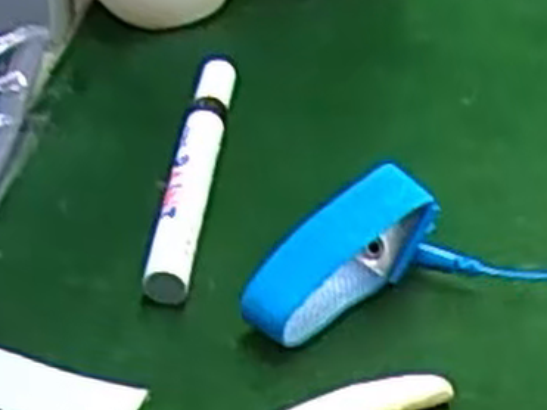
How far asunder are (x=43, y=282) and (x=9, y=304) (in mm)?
16

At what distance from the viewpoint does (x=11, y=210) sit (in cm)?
41.5

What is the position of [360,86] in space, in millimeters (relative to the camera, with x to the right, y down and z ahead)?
(37, -51, 503)

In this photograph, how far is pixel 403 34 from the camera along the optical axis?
54.3 centimetres

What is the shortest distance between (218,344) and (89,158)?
0.361ft

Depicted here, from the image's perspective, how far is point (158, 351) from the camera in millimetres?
368

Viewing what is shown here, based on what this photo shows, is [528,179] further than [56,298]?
Yes

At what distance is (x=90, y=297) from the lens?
387mm

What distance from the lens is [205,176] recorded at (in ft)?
1.39

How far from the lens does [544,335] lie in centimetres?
38.0

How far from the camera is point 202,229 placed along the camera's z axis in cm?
40.4

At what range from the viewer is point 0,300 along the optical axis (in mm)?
380

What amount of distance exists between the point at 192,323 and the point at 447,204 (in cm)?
11.3

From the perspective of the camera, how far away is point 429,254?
394 millimetres

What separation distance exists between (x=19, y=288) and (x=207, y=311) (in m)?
0.06

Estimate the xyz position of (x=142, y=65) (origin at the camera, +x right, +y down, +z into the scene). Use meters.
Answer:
(-0.057, -0.060, 0.509)

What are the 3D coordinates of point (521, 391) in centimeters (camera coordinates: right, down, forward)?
(7.6, 5.7, 36.0)

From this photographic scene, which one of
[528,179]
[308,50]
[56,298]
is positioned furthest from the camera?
[308,50]

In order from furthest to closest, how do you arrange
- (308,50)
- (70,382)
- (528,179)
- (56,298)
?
(308,50) → (528,179) → (56,298) → (70,382)

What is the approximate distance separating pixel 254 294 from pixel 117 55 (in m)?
0.19

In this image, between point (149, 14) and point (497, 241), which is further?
point (149, 14)

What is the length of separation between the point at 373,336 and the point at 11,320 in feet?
0.38

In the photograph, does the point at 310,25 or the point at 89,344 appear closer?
the point at 89,344
